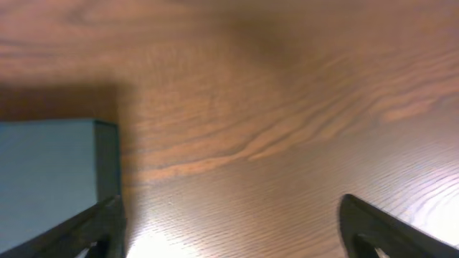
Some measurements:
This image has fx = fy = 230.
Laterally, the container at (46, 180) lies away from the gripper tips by 17.1 centimeters to the left.
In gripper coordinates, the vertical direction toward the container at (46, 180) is down.
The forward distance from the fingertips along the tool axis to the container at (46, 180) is 10.4 centimeters.
